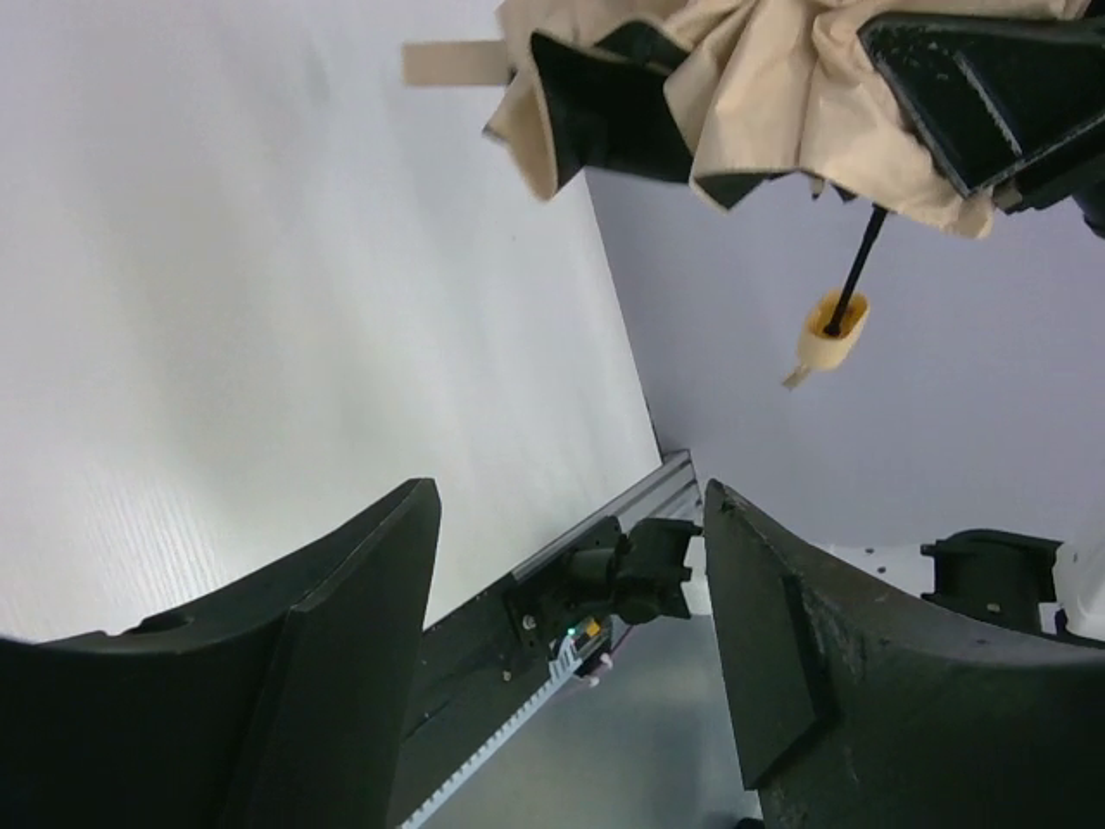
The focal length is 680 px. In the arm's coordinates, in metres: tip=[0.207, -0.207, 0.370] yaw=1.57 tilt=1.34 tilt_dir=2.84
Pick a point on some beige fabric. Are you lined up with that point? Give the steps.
Beige fabric: pixel (777, 90)
Going straight down, the gripper lands at: (57, 583)
Gap right in the picture: about 0.098 m
Gap up in the picture: about 0.174 m
Picture right, in the arm's axes = (cos(yaw), sin(yaw)) = (cos(1.57), sin(1.57)) = (0.001, 1.000)
Picture up, in the arm's axes = (-sin(yaw), cos(yaw)) = (-1.000, 0.001)
Move = gap right * picture right + gap up * picture up = 0.098 * (0.001, 1.000) + 0.174 * (-1.000, 0.001) = (-0.174, 0.098) m
New position = tip + move = (0.207, -0.207) + (-0.174, 0.098) = (0.033, -0.109) m
Distance to move = sqrt((-0.174)^2 + 0.098^2) = 0.200 m
Lined up (within 0.02 m)? 0.200 >= 0.02, so no
